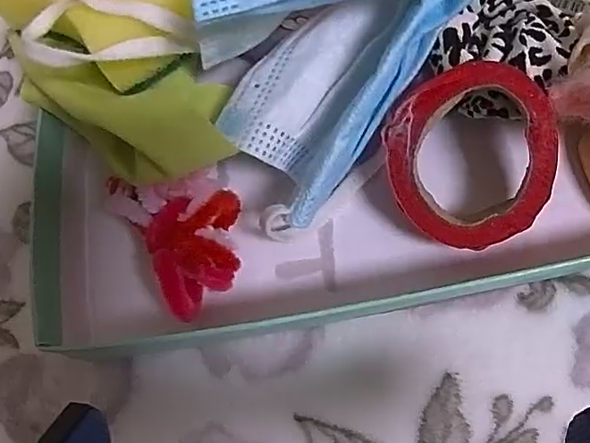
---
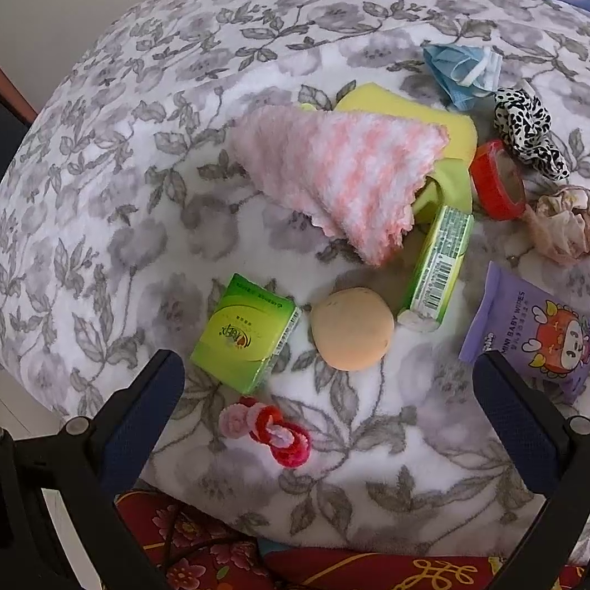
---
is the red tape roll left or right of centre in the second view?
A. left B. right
B
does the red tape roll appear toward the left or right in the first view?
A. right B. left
A
